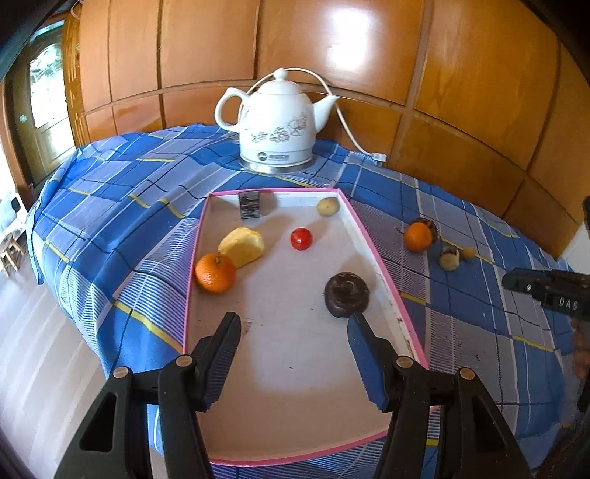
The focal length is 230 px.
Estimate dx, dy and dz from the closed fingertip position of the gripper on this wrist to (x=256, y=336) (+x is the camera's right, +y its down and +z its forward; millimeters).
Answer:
(-32, 35, 59)

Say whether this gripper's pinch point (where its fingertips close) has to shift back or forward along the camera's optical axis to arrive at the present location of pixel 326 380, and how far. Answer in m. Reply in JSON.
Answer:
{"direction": "forward", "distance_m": 0.036}

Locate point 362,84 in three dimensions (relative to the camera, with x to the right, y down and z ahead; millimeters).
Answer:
(157, -392, 388)

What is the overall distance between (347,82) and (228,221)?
42.6 cm

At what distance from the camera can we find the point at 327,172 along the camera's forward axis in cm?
42.2

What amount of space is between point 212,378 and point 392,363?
0.215 ft

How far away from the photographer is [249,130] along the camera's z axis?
1.160 ft

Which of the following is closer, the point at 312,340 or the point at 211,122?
the point at 312,340

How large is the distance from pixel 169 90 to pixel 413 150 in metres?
0.767

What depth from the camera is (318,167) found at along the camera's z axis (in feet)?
1.432

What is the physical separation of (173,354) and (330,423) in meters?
0.138

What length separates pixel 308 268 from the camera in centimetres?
24.7

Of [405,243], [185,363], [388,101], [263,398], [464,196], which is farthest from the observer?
[464,196]

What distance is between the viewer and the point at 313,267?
0.249 meters

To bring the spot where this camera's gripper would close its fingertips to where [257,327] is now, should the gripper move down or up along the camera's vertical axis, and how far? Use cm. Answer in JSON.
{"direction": "down", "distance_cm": 2.9}

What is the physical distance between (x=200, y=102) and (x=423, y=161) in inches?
26.02

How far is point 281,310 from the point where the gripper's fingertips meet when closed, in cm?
8.2

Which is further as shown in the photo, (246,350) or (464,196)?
(464,196)

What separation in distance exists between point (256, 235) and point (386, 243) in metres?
0.177

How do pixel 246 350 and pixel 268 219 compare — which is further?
pixel 268 219

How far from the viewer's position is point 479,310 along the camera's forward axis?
0.758 ft

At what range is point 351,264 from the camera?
25.5 centimetres

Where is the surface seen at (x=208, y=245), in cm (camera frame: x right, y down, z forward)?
(-9.8, -1.3, 25.0)

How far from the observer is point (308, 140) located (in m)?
0.380

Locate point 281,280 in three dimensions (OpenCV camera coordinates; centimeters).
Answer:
(-1.2, 2.4, 23.4)

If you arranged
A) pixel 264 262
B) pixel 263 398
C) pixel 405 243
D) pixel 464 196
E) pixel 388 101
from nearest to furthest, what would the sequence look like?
1. pixel 263 398
2. pixel 264 262
3. pixel 405 243
4. pixel 388 101
5. pixel 464 196

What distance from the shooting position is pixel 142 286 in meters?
0.201
